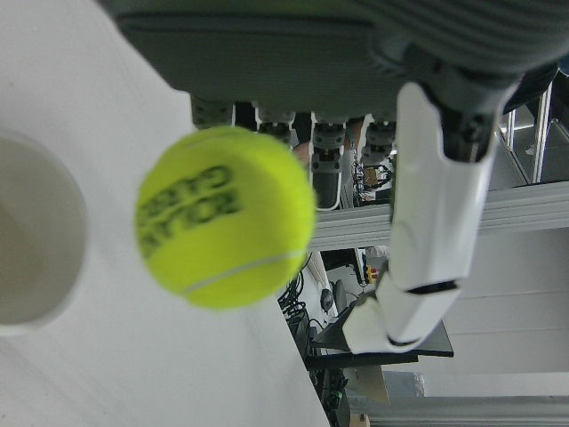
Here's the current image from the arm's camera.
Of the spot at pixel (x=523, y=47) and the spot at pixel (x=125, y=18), the spot at pixel (x=125, y=18) is lower.
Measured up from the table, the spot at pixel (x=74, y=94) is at 0.0 inches.
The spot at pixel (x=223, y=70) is 9.0 inches above the table.
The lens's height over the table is 10.3 inches.
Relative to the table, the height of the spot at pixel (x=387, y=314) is 10.0 inches.
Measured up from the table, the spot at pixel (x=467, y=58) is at 10.8 inches.
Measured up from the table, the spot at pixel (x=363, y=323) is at 9.7 inches.
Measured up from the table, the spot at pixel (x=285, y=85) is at 9.4 inches.
